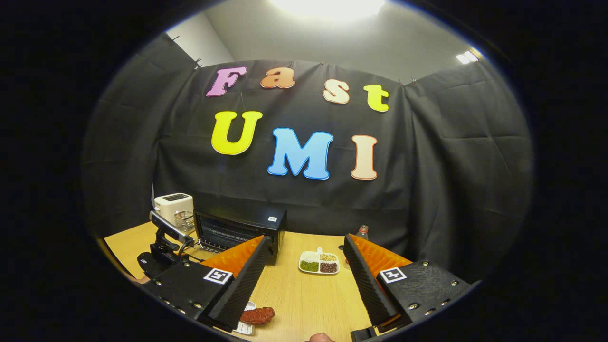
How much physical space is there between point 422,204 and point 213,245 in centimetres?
100.2

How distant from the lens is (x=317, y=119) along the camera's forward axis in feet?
2.512

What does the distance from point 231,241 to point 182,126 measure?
34.99 inches

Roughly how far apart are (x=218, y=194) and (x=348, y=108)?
0.922m

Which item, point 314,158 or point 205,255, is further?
point 314,158

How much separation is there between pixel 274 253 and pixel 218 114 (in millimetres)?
880

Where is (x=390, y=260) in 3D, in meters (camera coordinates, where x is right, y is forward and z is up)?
(0.065, 0.085, -0.074)

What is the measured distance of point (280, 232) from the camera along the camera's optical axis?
474mm

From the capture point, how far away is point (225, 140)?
0.756 metres

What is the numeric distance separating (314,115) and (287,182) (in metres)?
0.427

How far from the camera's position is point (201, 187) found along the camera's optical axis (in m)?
0.753

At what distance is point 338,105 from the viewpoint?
0.772m

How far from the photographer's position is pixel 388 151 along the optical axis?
2.542 feet

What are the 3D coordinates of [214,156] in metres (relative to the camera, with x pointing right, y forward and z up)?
(-0.518, 0.755, 0.117)

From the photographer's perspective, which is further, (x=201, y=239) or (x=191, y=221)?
(x=191, y=221)

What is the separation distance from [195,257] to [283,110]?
871 mm

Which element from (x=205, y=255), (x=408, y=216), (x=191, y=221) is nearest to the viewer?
(x=205, y=255)

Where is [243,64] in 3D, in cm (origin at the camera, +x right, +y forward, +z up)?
(-43.9, 74.2, 87.7)

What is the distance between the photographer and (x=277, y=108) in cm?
76.1

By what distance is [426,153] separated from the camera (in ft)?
2.188

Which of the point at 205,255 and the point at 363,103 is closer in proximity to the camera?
the point at 205,255

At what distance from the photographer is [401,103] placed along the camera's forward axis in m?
0.789

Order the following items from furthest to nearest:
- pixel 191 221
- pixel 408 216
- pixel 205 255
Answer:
pixel 408 216 → pixel 191 221 → pixel 205 255
